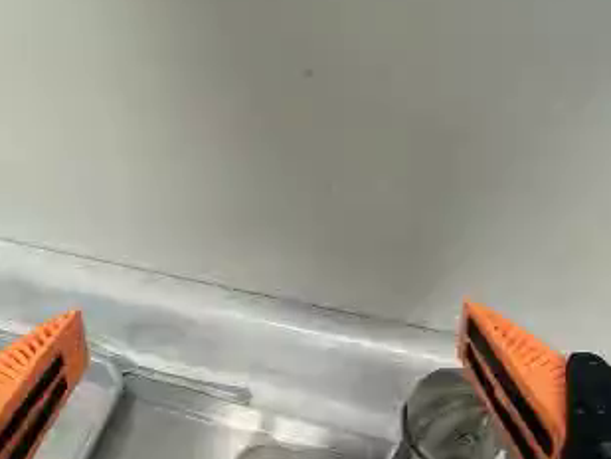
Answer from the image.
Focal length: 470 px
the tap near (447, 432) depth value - 242 millimeters.
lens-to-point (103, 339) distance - 443 millimeters.
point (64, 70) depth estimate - 274 millimeters.
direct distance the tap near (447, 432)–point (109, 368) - 302 millimeters.
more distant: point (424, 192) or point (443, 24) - Point (424, 192).
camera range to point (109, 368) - 417 millimeters.
